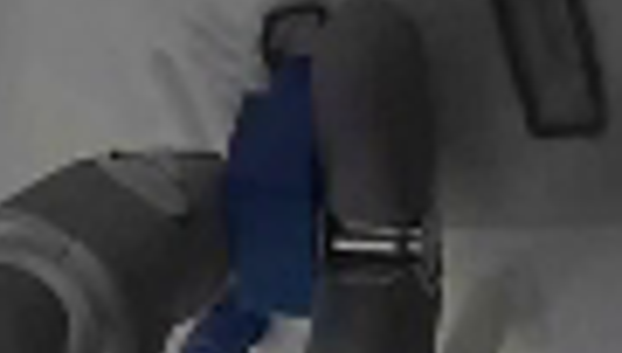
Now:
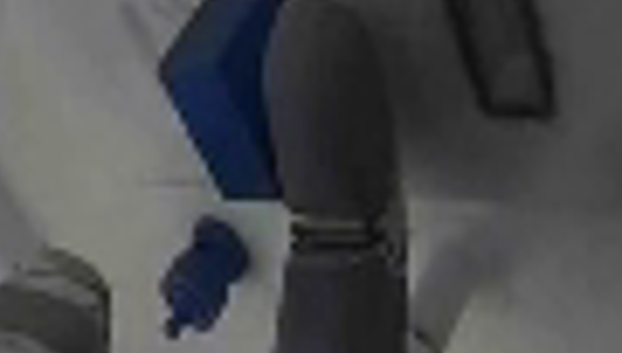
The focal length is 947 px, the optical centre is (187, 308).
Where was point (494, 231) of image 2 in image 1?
[535, 262]
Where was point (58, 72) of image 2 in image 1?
[78, 132]
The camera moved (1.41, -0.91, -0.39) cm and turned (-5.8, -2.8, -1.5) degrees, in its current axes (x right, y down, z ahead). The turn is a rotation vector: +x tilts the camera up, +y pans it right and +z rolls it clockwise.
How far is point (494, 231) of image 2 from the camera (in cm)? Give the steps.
In image 1: (535, 262)
Lens distortion: too large to triangulate
Estimated depth ≈ 15.3 cm
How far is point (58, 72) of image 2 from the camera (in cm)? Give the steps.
In image 1: (78, 132)
Lens distortion: too large to triangulate
Estimated depth ≈ 18.3 cm
